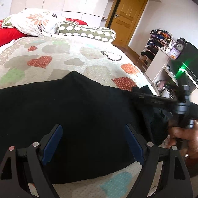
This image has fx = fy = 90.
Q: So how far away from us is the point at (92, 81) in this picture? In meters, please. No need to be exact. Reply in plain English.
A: Seen from the camera, the point at (92, 81) lies at a depth of 0.23 m.
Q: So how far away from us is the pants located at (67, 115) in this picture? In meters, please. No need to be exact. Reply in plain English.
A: Seen from the camera, the pants located at (67, 115) lies at a depth of 0.15 m.
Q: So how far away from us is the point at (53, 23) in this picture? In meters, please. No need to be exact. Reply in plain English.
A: Seen from the camera, the point at (53, 23) lies at a depth of 0.48 m.
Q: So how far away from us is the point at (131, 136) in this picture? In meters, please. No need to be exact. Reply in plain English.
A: Seen from the camera, the point at (131, 136) lies at a depth of 0.09 m.
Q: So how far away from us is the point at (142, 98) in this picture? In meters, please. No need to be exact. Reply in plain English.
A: Seen from the camera, the point at (142, 98) lies at a depth of 0.19 m.
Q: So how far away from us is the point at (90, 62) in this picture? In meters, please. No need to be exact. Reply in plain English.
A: Seen from the camera, the point at (90, 62) lies at a depth of 0.32 m.
